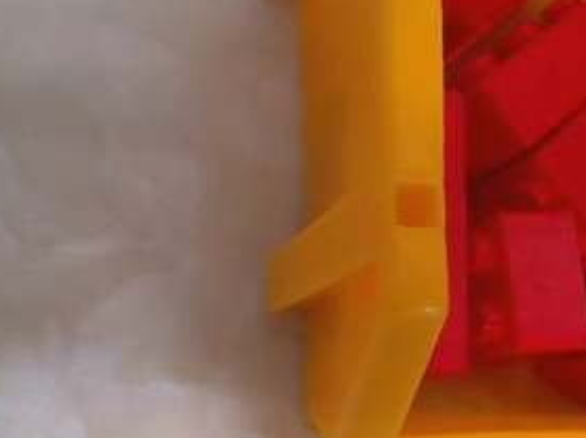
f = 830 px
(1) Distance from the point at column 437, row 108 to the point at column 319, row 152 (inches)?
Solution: Around 3 inches, point to point.
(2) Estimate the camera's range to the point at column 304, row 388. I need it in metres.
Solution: Somewhere near 0.20 metres.
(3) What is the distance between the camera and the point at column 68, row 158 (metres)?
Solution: Roughly 0.20 metres.
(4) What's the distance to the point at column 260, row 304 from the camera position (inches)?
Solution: Its depth is about 8 inches.
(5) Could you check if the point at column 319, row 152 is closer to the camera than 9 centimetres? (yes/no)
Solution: No.
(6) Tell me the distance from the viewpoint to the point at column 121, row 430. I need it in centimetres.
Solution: It's about 18 centimetres away.
